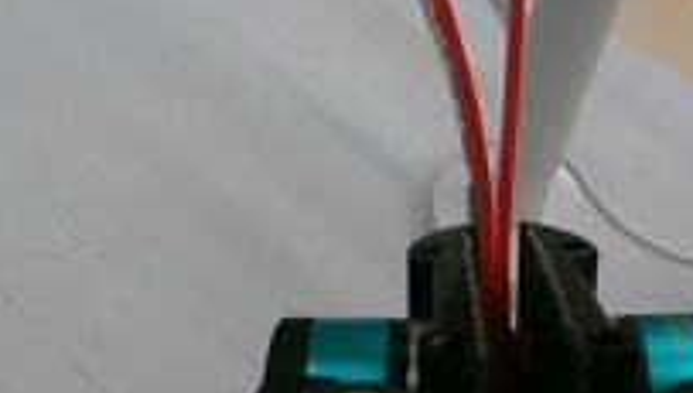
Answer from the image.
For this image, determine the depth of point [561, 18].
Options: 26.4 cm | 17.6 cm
17.6 cm
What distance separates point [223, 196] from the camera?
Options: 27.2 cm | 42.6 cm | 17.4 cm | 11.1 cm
27.2 cm
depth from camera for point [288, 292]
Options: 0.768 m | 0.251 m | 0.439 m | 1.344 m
0.251 m
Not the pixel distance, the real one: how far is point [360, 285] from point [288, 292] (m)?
0.024 m
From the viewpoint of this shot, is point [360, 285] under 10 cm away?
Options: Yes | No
No
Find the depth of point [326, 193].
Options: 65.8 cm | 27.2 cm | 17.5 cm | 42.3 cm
27.2 cm
